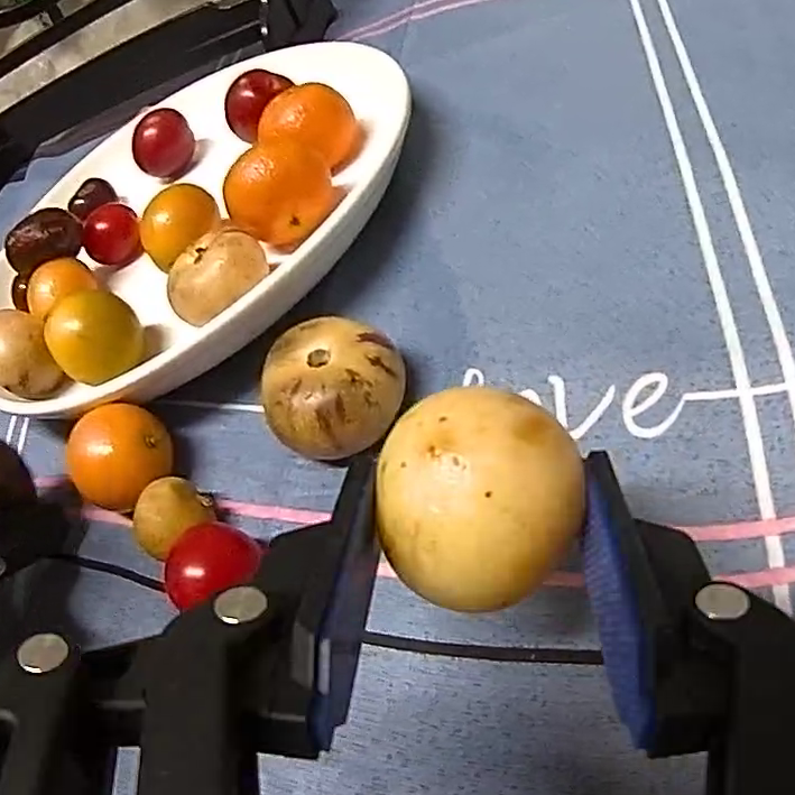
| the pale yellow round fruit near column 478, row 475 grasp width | 3.4cm |
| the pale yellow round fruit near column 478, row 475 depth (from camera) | 10.4cm |
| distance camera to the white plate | 32.8cm |
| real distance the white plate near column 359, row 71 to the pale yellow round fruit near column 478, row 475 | 27.3cm |
